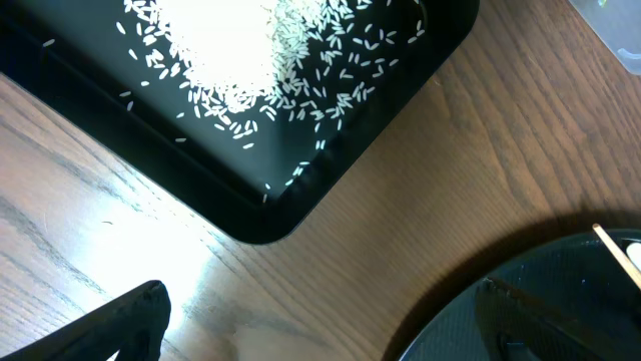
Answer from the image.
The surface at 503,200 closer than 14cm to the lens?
No

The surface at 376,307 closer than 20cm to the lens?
No

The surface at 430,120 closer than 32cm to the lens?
Yes

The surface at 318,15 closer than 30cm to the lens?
Yes

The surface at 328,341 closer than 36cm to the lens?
Yes

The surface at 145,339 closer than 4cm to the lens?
No

